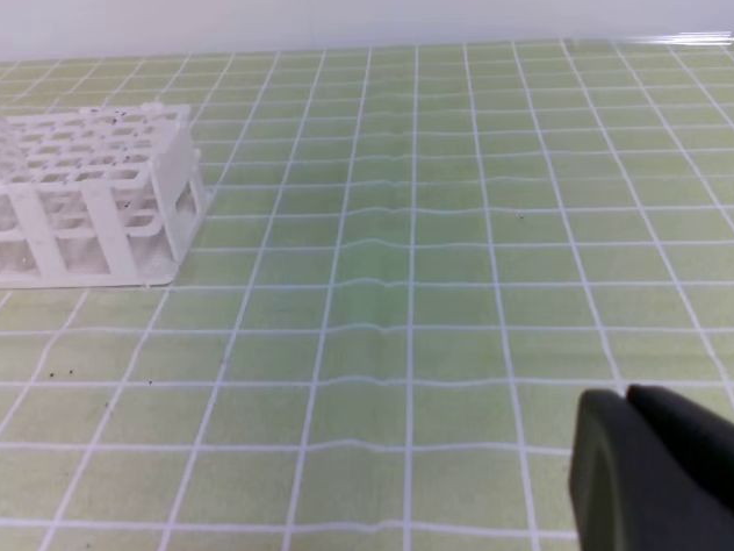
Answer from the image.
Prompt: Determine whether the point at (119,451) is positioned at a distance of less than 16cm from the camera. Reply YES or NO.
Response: NO

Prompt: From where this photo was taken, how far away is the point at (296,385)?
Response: 33.9cm

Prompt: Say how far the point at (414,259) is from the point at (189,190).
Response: 15.2cm

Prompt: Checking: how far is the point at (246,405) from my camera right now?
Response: 33.0cm

